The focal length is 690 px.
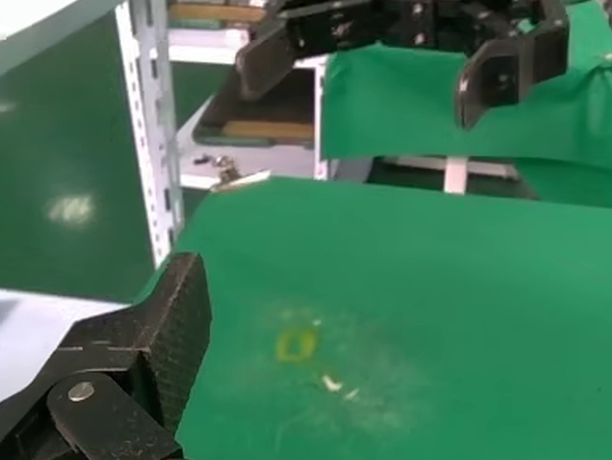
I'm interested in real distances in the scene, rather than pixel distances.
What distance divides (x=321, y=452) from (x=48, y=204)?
1951mm

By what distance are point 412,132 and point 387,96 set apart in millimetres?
92

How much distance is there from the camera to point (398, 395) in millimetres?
543

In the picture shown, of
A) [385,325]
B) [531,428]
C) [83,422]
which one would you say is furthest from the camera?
[385,325]

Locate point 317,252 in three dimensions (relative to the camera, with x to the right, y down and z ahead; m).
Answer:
(0.013, 0.023, 0.706)

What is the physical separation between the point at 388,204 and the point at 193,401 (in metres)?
0.346

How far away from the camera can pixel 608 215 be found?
0.767 metres

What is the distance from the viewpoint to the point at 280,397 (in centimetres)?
54.3

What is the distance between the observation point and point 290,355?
0.581 meters

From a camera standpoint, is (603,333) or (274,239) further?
(274,239)

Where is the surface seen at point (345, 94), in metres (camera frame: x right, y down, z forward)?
(0.083, -0.271, 1.387)

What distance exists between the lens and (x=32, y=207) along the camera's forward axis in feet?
7.323

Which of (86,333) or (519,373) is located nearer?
(86,333)

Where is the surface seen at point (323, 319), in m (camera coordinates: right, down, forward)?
(0.017, 0.079, 0.619)

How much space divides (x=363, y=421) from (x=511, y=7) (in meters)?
0.325

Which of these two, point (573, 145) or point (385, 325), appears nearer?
point (385, 325)

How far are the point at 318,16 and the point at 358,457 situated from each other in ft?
1.021

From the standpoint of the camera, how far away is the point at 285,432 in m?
0.515

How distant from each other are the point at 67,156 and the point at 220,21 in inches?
39.84

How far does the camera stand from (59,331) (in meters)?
0.786

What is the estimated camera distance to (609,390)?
1.783 ft

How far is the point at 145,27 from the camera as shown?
25.07 inches

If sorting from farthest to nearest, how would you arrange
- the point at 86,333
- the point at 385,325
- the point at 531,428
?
1. the point at 385,325
2. the point at 531,428
3. the point at 86,333
